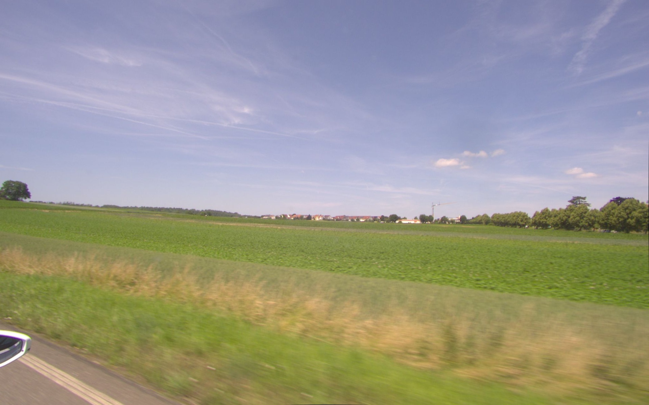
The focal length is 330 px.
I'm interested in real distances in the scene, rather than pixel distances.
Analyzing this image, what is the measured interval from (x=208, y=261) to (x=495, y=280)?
48.5ft

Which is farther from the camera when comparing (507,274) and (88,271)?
(507,274)

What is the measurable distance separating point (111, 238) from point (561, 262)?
134 ft

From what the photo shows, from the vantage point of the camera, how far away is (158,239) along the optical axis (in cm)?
3497

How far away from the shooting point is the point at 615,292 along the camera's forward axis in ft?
45.3

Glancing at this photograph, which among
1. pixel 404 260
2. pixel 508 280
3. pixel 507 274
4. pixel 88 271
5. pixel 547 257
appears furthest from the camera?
pixel 547 257

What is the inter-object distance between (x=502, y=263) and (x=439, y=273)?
8.92 metres

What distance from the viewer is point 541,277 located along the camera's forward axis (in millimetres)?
18511

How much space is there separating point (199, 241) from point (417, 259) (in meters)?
22.5

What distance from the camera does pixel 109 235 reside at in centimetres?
3801

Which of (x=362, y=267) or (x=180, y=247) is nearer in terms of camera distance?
(x=362, y=267)

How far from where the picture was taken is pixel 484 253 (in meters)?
31.8

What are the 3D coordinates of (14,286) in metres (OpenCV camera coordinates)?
(-5.56, 1.34, 5.94)

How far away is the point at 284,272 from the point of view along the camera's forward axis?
15387mm

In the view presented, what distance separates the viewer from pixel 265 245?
3304cm

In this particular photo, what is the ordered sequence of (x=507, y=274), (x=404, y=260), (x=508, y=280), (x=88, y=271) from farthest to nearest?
1. (x=404, y=260)
2. (x=507, y=274)
3. (x=508, y=280)
4. (x=88, y=271)

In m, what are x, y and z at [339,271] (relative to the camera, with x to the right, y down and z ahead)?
(0.81, 3.28, 18.12)

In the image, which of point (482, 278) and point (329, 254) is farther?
point (329, 254)

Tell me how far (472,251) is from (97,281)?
32224 millimetres

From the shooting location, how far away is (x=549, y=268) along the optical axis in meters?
21.7

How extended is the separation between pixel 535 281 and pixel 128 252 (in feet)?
75.5

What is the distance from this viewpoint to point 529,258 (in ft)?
92.0

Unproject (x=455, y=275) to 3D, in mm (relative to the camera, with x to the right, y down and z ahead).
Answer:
(6744, 3322, 17098)
